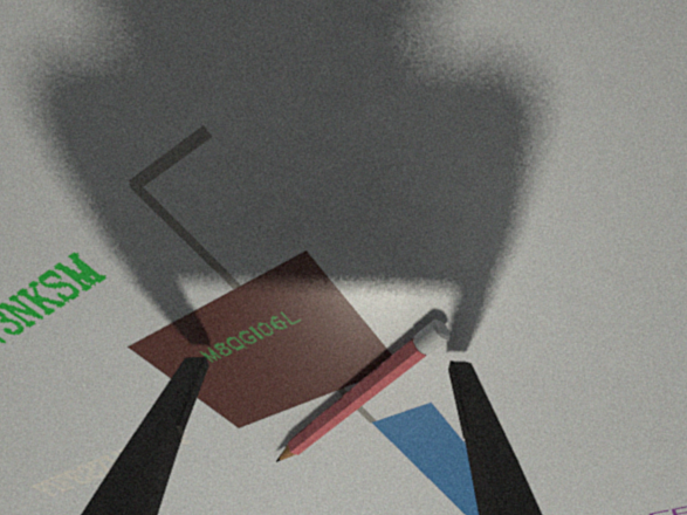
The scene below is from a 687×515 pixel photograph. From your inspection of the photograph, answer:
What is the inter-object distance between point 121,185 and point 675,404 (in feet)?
0.768

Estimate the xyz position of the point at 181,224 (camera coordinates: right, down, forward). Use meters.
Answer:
(-0.051, -0.010, 0.123)

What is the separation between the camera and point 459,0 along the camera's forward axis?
8.7 centimetres

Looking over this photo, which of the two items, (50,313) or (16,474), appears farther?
(16,474)

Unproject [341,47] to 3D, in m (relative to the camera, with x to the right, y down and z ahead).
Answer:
(0.000, -0.050, 0.093)

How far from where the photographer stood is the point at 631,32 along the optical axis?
0.088 m

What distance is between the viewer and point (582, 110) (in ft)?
0.323

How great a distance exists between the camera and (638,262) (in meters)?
0.124

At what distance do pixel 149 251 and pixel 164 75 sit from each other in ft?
0.186

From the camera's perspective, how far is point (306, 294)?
5.39 inches

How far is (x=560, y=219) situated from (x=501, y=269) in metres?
0.024

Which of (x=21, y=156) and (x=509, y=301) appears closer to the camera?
(x=21, y=156)

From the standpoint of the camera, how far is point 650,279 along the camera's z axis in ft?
0.418

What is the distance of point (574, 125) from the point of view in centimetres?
10.1

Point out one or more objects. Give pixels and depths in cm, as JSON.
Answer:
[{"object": "pencil", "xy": [369, 386], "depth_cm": 15.3}]

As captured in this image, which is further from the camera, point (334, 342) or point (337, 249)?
point (334, 342)

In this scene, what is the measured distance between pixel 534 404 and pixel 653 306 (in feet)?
0.211

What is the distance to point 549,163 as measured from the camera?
0.107m
